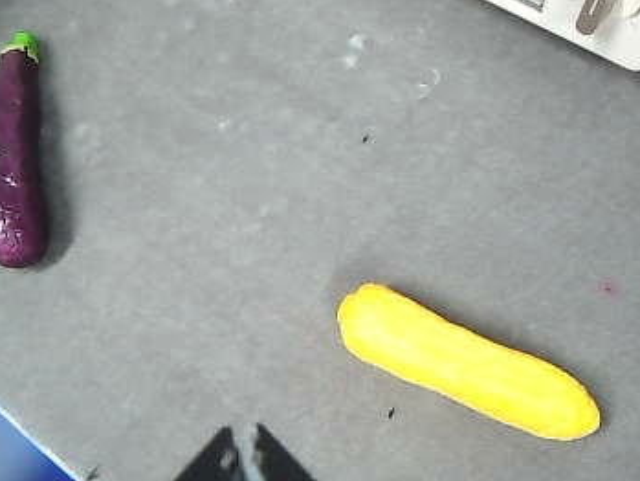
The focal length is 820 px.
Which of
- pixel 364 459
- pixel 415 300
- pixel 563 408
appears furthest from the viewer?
pixel 415 300

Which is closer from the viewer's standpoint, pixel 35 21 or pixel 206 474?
pixel 206 474

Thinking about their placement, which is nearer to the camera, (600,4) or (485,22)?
(600,4)

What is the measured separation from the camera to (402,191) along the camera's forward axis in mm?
479

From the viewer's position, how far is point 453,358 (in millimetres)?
403

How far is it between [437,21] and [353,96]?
0.072m

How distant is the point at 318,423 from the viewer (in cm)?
42.9

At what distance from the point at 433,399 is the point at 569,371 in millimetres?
69

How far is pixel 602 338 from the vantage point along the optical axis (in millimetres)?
439

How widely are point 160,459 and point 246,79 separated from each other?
0.237 metres

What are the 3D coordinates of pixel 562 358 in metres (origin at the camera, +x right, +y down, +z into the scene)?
(0.123, 0.061, 0.435)

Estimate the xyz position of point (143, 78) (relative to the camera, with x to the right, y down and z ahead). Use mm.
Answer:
(-111, -103, 521)

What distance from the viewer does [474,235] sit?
466 mm

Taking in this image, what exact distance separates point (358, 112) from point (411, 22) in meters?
0.070

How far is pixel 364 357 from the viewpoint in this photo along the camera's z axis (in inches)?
16.58

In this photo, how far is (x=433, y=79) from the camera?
19.96 inches

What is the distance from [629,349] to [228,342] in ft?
0.680

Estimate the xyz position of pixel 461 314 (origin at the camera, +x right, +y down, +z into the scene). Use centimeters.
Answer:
(7.5, 4.0, 44.8)

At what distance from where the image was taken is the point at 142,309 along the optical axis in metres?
0.459

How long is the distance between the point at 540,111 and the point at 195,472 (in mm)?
424

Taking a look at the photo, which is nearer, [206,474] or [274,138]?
[206,474]

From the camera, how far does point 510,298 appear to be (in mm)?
450

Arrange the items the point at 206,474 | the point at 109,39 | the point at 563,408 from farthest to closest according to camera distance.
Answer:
1. the point at 109,39
2. the point at 563,408
3. the point at 206,474
